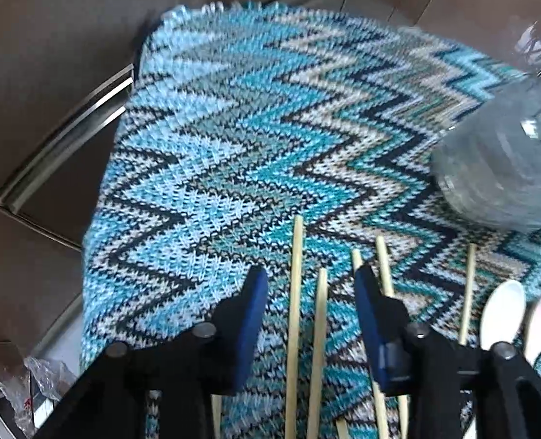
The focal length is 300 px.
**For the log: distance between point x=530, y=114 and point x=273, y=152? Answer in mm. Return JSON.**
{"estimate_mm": 156}

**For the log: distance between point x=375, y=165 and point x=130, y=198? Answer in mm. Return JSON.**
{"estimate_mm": 162}

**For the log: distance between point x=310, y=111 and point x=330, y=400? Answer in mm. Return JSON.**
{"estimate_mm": 189}

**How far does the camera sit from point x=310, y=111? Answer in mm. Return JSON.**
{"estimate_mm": 199}

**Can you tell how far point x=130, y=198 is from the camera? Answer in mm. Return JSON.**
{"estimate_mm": 172}

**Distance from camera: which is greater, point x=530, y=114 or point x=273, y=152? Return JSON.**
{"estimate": "point x=273, y=152"}

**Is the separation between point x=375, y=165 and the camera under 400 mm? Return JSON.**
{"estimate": true}

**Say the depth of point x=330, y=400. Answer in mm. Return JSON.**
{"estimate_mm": 149}

